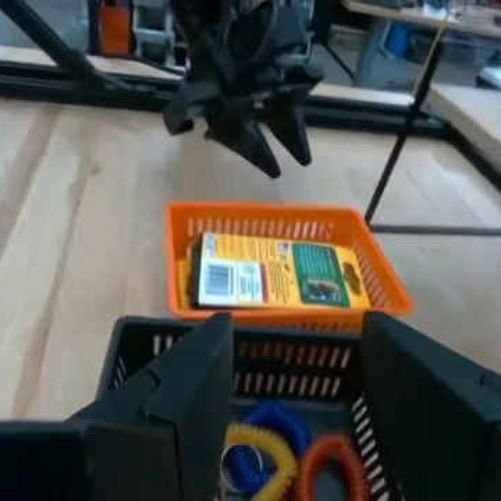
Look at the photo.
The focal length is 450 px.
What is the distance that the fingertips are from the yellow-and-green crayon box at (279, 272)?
roughly 7.9 in
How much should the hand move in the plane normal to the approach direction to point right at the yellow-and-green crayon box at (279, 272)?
right: 0.3 in; down: 2.5 in
